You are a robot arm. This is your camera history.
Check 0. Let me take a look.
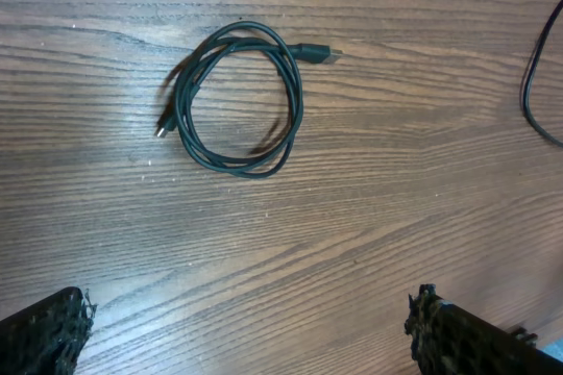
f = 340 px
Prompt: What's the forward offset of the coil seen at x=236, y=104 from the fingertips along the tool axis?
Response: In the gripper's forward direction, the gap from the tips to the coil seen at x=236, y=104 measures 0.168 m.

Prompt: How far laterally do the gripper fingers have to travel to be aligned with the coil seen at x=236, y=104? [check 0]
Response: Relative to the jaws, the side-to-side position of the coil seen at x=236, y=104 is 0.012 m left.

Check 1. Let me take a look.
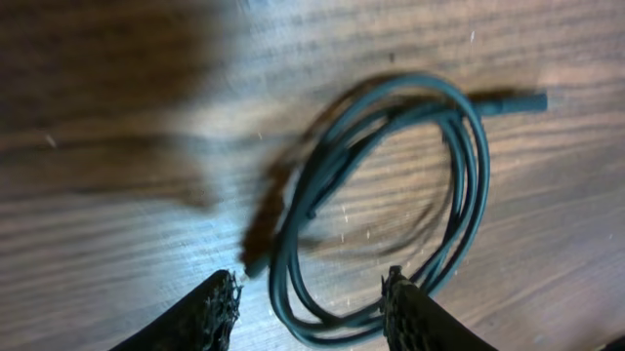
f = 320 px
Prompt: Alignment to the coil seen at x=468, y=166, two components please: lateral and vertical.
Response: In its own frame, the gripper should go toward the coil seen at x=468, y=166 by 0.068 m right and 0.016 m up.

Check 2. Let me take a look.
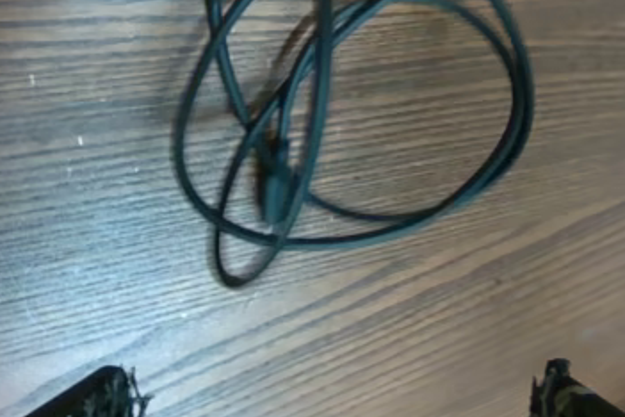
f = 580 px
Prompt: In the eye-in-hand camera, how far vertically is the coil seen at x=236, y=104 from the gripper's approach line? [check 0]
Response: Relative to where the jaws point in the wrist view, the coil seen at x=236, y=104 is 0.020 m up.

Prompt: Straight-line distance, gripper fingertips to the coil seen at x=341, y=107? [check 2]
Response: Straight-line range from the fingertips to the coil seen at x=341, y=107: 0.136 m.

